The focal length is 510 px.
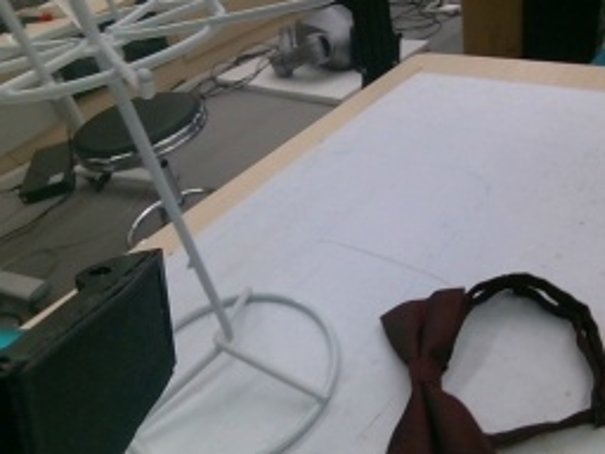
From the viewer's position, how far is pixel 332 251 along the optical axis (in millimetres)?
400

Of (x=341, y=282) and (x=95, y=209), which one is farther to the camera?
(x=95, y=209)

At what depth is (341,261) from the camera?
15.33 inches

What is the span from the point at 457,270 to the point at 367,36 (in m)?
1.592

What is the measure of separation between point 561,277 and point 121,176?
6.487 feet

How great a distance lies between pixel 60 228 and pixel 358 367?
1840mm

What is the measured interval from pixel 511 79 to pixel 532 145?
196 mm

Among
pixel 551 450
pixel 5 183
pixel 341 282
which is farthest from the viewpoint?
pixel 5 183

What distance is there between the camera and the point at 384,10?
1740 millimetres

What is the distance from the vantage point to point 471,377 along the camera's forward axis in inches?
11.03

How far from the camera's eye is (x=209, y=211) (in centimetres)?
52.3

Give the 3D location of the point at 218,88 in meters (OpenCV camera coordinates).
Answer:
(-0.425, -0.717, 2.753)

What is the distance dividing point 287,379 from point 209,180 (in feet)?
5.622

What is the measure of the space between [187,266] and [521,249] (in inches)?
10.25

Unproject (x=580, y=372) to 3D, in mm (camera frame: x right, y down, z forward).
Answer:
(153, 80, 265)

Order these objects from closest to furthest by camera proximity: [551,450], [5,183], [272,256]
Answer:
[551,450], [272,256], [5,183]

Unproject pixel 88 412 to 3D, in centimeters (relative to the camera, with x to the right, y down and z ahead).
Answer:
(-2.8, 2.4, 6.9)

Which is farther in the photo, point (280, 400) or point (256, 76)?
point (256, 76)

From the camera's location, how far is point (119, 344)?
77mm

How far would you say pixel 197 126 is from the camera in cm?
123.0

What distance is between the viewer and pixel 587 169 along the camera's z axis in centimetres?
40.8

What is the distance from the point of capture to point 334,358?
0.313 metres

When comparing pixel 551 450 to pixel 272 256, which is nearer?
pixel 551 450
